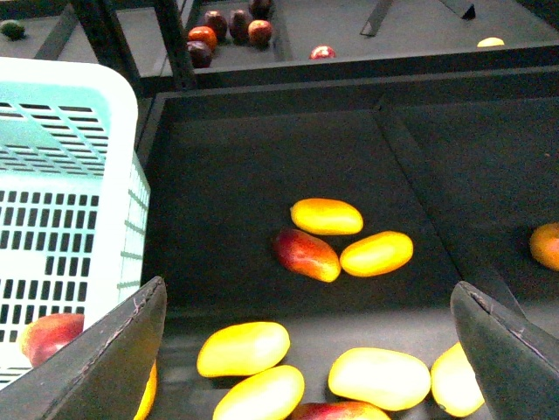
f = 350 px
From where the camera stands, is pixel 272,366 or the point @ 70,113 closer? Tell me briefly.
Answer:
The point @ 70,113 sits closer.
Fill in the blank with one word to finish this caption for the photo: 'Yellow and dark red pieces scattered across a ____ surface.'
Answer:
Black
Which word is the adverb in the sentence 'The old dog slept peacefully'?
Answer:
Peacefully
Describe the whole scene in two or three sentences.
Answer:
Several oblong, rounded objects in yellow and dark red lie scattered on a dark surface divided by raised edges. A pale slotted basket stands at the left, and more reddish objects sit in the background. Parts of a gripper show at the lower left and right edges.
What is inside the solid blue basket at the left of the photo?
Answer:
The basket is white with slotted sides, not solid blue, and a reddish rounded object is in it.
